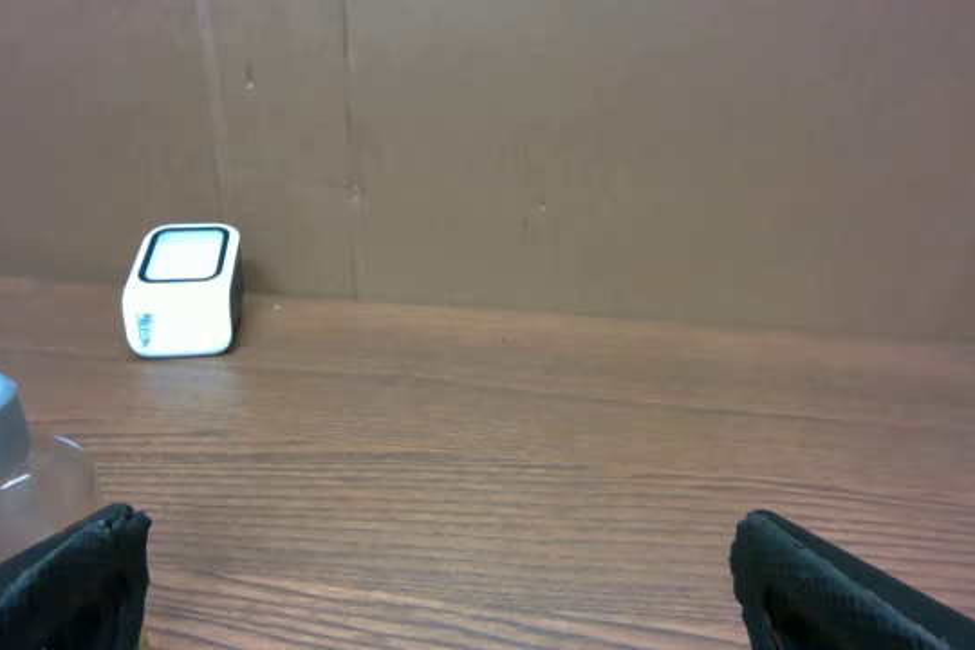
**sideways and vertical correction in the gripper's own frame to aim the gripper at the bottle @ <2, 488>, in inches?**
The alignment correction needed for the bottle @ <2, 488> in the tool frame is 5.5 inches to the left and 1.9 inches down.

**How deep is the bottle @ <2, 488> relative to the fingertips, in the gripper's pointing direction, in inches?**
2.7 inches along the approach axis.

